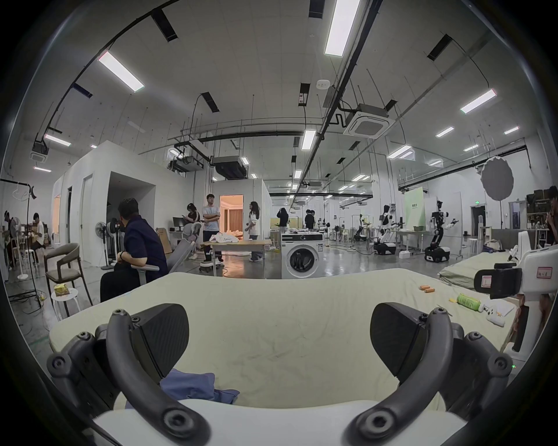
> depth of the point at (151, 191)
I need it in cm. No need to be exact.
It's about 448cm away.
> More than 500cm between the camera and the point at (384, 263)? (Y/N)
N
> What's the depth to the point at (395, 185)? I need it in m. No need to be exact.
I'd estimate 6.32m.
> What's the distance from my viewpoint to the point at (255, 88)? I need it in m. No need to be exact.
It's roughly 4.15m from the lens.
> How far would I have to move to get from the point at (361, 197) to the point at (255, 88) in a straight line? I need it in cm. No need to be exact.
I'd say 720cm.
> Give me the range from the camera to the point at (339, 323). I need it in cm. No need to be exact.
56cm.
